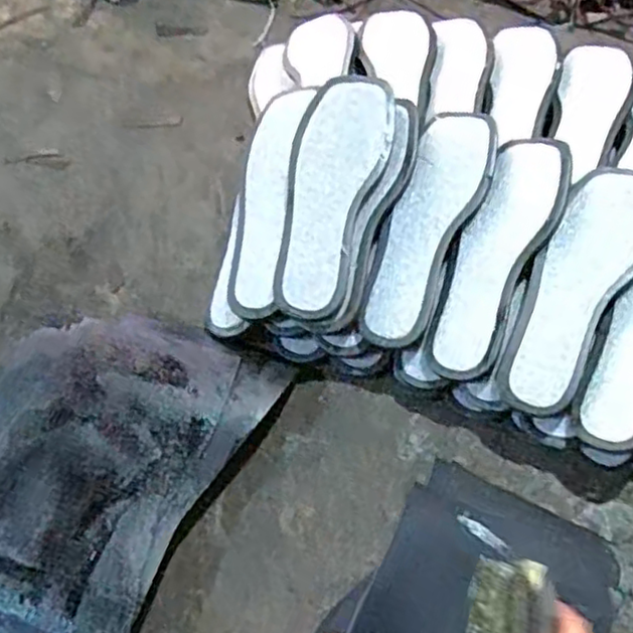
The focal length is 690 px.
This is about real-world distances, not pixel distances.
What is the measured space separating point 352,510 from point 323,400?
0.339 feet

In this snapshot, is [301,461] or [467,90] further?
[467,90]

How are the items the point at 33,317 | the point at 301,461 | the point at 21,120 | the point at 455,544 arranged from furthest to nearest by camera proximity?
the point at 21,120, the point at 33,317, the point at 301,461, the point at 455,544

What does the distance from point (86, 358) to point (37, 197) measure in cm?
25.9

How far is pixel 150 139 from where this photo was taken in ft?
2.67

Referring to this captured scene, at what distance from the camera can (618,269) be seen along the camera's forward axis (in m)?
0.58

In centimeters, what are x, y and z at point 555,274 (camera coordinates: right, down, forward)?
(20.8, -3.7, 59.7)

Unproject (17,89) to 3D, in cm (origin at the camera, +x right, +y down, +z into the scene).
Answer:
(-37.4, -28.5, 86.5)

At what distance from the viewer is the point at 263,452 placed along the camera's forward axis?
614 mm

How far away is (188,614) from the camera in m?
0.55

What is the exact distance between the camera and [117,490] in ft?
1.82

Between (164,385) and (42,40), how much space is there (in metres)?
0.57

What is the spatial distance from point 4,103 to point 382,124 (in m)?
0.51

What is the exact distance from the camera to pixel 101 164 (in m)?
0.79

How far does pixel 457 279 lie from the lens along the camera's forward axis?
616mm

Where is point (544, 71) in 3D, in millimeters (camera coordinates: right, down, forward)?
(244, -261, 729)

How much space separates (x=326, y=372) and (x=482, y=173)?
0.775 feet

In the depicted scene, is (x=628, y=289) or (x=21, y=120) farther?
(x=21, y=120)

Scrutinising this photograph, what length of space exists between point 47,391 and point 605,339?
48.1 centimetres

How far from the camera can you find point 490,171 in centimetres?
63.8

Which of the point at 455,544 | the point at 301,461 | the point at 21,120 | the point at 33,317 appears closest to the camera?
the point at 455,544

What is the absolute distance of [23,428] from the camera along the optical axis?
0.59 m

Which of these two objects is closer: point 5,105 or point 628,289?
point 628,289
